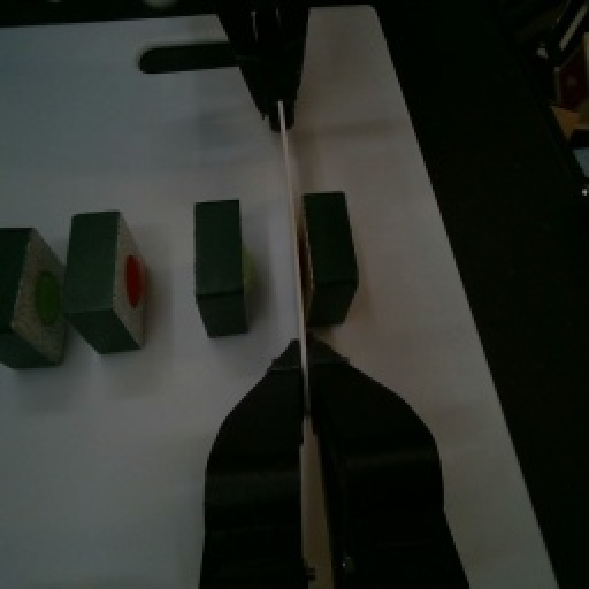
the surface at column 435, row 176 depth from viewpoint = 224 mm
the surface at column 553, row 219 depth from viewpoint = 219 mm
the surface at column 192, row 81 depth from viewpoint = 237 mm
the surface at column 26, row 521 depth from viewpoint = 153 mm
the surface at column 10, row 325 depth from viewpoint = 140 mm
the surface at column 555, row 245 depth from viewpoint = 213 mm
